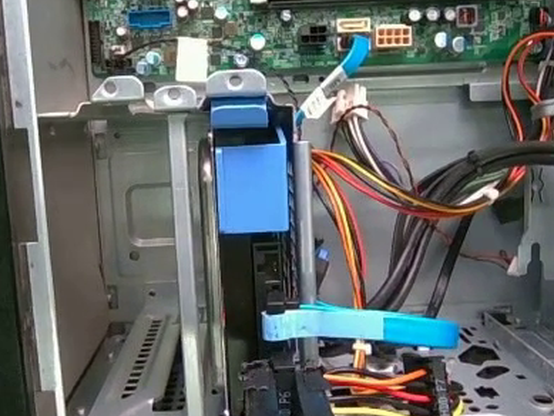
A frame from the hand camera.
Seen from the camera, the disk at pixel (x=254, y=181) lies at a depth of 0.174 meters.
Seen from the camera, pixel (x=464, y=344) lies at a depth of 0.325 meters.
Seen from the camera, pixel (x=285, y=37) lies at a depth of 0.307 meters.
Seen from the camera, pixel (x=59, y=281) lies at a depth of 0.241 meters.
